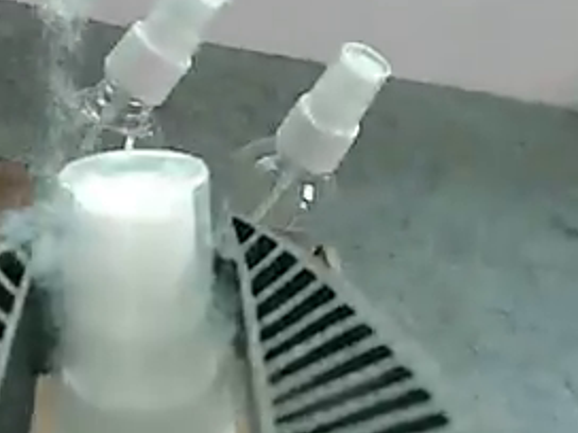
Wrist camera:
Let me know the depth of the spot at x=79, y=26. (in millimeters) 504 millimeters
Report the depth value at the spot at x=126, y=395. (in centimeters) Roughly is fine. 12 centimeters
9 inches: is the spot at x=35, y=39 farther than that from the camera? Yes
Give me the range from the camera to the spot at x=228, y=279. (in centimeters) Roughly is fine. 11 centimeters
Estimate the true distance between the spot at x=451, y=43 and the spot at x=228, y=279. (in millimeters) 528 millimeters
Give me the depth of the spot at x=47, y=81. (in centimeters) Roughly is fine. 46 centimeters
